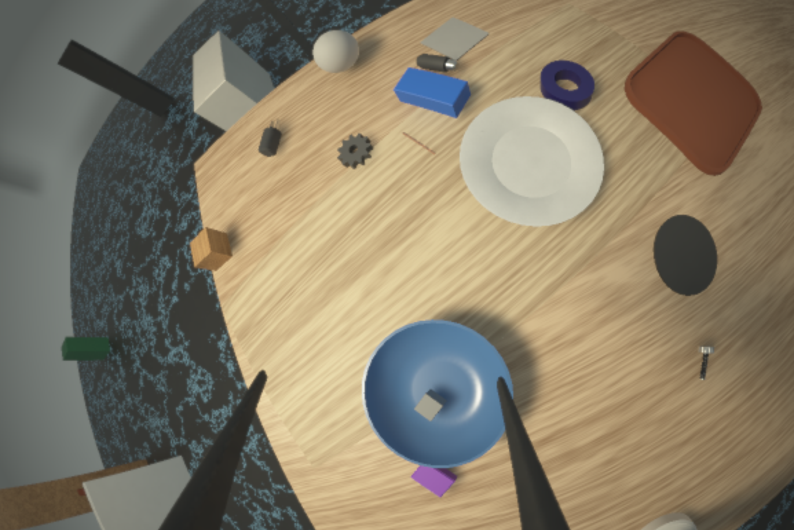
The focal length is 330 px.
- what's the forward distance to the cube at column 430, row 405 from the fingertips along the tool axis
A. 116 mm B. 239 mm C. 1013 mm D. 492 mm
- A.
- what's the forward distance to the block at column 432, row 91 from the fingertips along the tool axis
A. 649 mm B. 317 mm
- B.
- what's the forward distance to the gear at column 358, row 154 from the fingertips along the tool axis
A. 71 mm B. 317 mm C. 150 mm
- B.
